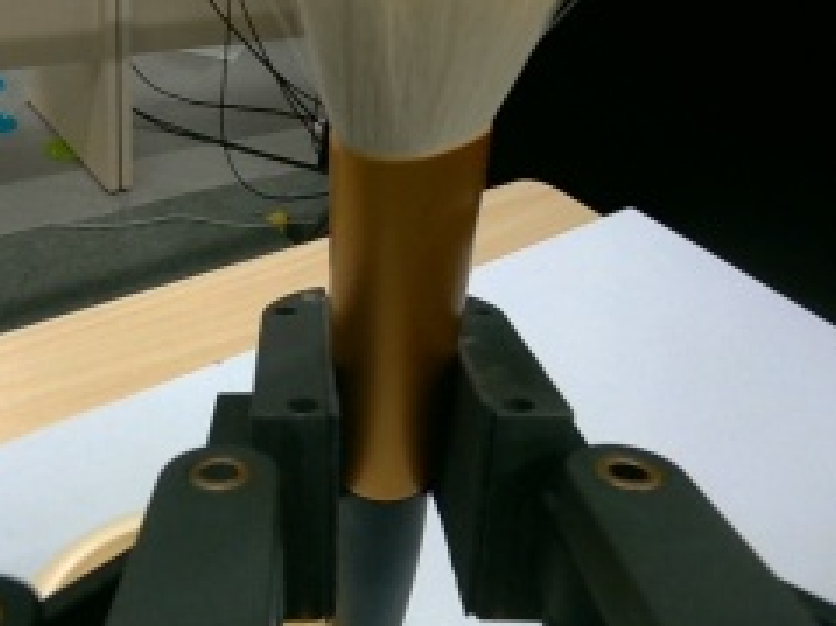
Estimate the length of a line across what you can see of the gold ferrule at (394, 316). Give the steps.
Actual size: about 1.4 cm
Opposite edges: (334, 316), (459, 316)
Apparent size = 459 - 334 = 125 px
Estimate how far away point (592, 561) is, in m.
0.063
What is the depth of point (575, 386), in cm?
44.7
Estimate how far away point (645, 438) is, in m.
0.419
